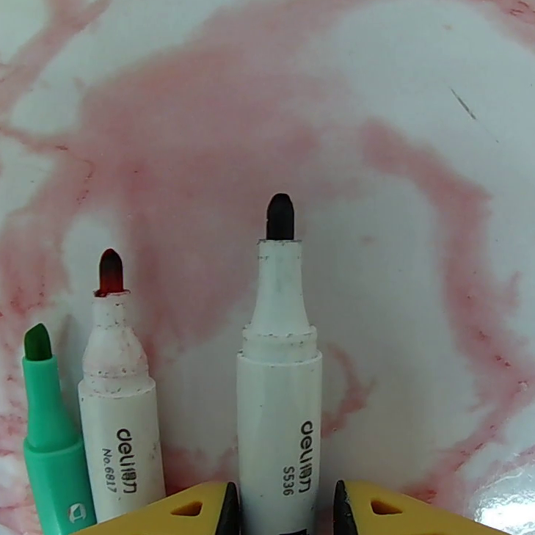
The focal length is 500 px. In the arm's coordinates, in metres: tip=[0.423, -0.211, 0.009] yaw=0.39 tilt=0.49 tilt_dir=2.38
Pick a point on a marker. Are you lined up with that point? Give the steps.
Marker: pixel (279, 387)
Going straight down, the gripper lands at: (257, 484)
Error right in the image ≈ 0.007 m
Error up in the image ≈ 0.025 m
Image right, in the arm's axes = (cos(yaw), sin(yaw)) = (cos(0.39), sin(0.39)) = (0.925, 0.380)
Image up, in the arm's axes = (-sin(yaw), cos(yaw)) = (-0.380, 0.925)
Move = error right · image right + error up · image up = 0.007 · (0.925, 0.380) + 0.025 · (-0.380, 0.925) = (-0.003, 0.026) m
Goal = tip + move = (0.423, -0.211) + (-0.003, 0.026) = (0.420, -0.185) m
Length of the move = √((-0.003)² + 0.026²) = 0.026 m
Lined up (within 0.02 m)? 0.026 ≥ 0.02, so no
